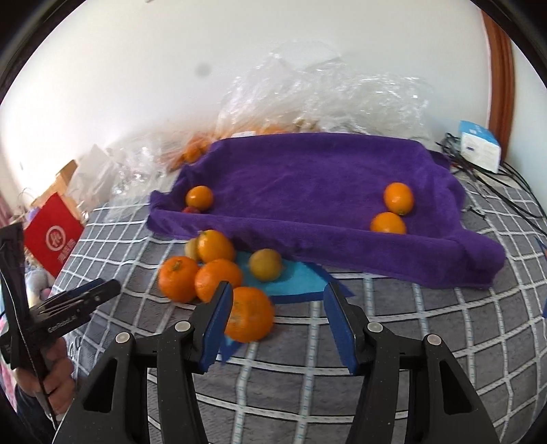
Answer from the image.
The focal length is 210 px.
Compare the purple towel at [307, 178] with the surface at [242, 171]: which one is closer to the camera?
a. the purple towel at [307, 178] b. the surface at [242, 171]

a

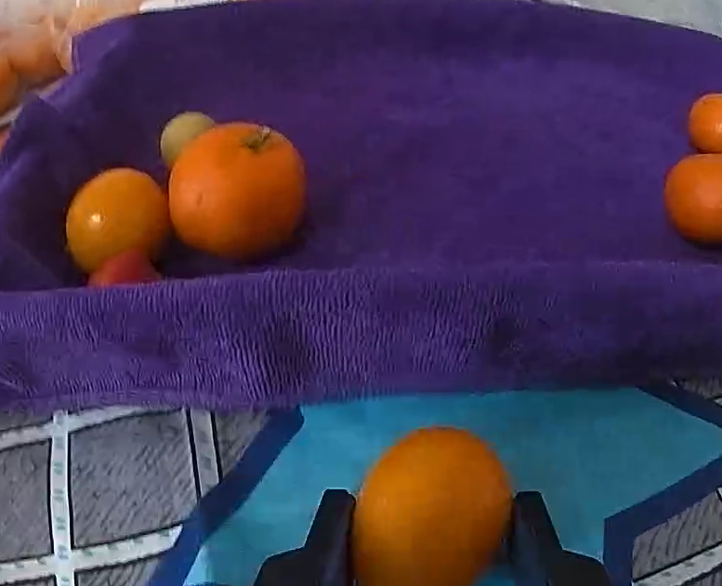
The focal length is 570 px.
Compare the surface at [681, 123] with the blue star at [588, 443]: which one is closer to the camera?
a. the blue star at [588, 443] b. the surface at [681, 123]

a

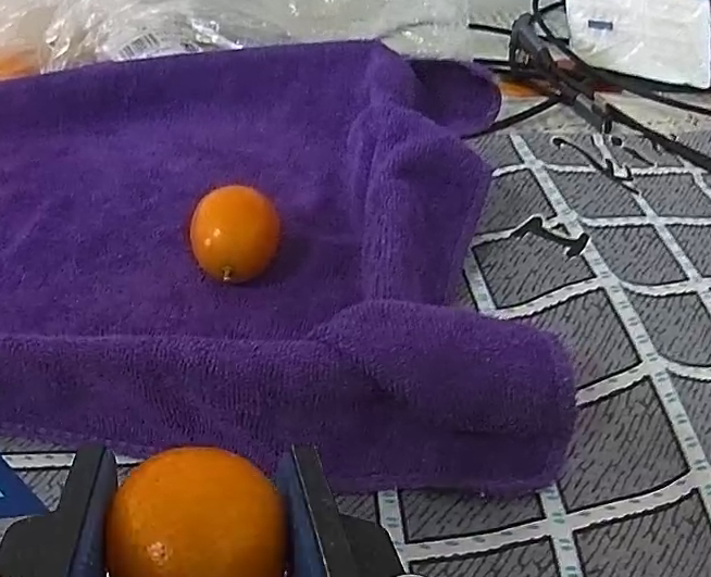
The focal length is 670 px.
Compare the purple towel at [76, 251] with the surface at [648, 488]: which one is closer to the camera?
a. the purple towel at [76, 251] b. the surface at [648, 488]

b

